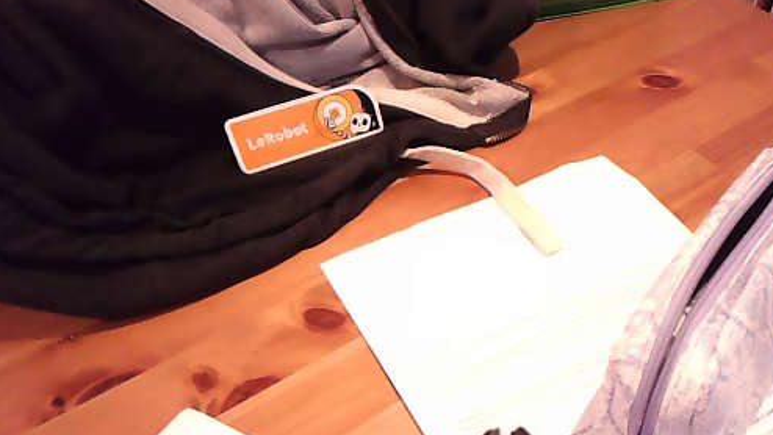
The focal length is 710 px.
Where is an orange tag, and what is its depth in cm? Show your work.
Position in the image: (302, 127)
Endpoints: (232, 149), (377, 104)
Span in pixels = √((377 − 232)² + (149 − 104)²) = 152 px
Physical span ≈ 10.1 cm
Distance from the camera = focal length × physical span / span in pixels = 710 × 10.1 / 152 = 47.2 cm
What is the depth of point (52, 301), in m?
0.360
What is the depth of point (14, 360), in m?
0.362
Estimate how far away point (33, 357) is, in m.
0.363
